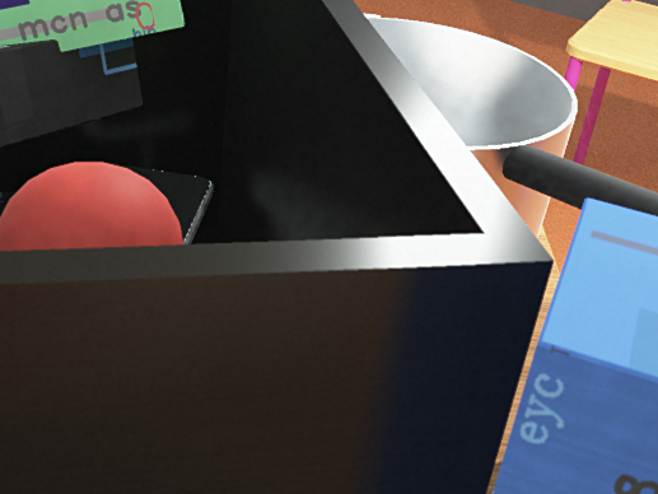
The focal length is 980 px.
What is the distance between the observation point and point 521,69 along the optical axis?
66.8 cm

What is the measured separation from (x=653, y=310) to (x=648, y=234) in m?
0.034

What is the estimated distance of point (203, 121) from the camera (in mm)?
601

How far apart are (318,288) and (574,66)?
74.89 inches

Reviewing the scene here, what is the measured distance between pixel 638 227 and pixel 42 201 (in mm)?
175

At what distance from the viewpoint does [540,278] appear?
0.789 ft

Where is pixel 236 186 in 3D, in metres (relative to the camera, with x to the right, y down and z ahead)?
(-0.054, -0.035, 0.574)

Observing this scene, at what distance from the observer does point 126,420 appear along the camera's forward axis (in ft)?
0.763

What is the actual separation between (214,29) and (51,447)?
38.1cm

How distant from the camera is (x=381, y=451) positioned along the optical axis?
0.260 m

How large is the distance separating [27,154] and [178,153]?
90 mm

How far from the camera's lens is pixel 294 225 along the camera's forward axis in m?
0.438

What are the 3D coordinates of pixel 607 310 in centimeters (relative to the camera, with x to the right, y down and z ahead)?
(6.0, 1.4, 21.4)

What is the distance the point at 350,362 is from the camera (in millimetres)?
240

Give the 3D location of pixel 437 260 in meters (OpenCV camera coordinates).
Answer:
(0.026, 0.003, 0.232)

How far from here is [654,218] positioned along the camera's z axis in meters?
0.252

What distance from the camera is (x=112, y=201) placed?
30.3 cm
